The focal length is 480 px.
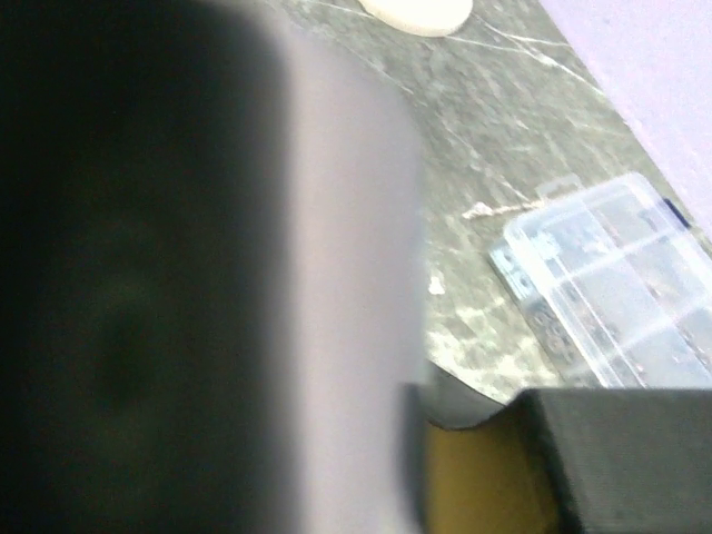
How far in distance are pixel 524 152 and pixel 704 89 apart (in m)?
0.16

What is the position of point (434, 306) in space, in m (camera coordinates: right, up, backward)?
(0.050, -0.026, -0.318)

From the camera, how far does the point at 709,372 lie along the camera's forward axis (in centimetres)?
30.9

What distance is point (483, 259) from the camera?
13.66 inches

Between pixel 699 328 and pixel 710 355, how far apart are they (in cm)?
1.7

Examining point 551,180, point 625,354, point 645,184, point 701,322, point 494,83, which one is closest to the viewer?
point 625,354

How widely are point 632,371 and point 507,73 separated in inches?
11.28

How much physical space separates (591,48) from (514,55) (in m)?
0.09

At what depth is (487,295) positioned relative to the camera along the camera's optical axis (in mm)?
335

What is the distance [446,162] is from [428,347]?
152mm

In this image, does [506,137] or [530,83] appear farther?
[530,83]

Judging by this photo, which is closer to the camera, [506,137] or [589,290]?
[589,290]

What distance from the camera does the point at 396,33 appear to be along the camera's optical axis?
0.43 meters

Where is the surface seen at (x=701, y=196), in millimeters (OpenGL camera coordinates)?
(298, 61, -433)

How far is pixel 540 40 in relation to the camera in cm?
49.1

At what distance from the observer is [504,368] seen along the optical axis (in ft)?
1.03

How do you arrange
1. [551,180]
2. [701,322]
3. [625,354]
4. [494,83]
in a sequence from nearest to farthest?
[625,354], [701,322], [551,180], [494,83]

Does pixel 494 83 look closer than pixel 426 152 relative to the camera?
No

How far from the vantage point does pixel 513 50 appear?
470mm

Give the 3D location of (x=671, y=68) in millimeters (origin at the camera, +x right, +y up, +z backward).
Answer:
(273, 173, -433)

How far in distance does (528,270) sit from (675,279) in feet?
0.36

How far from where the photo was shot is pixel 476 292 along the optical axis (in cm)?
33.3

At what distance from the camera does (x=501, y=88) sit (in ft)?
1.44
